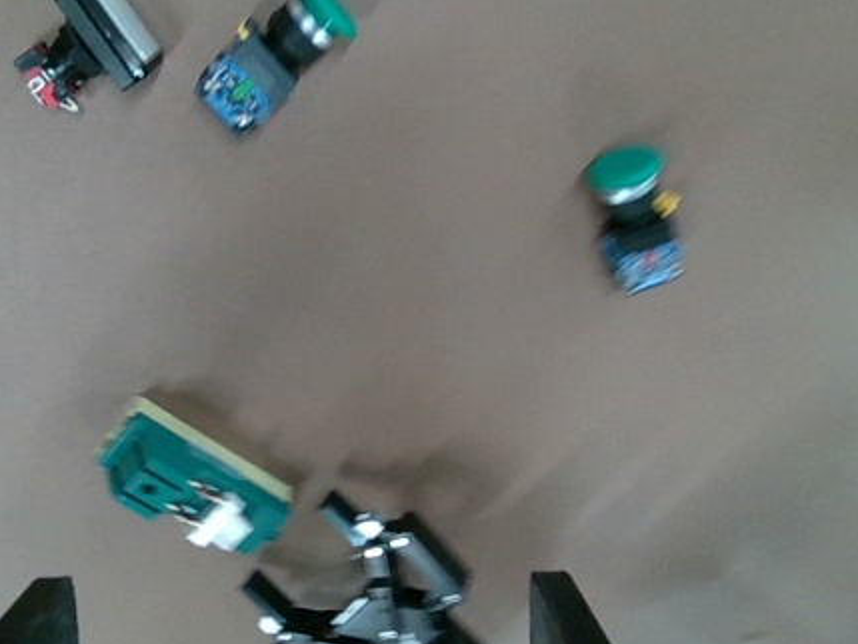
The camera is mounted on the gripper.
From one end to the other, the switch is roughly 12 cm.
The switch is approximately 5 cm in width.
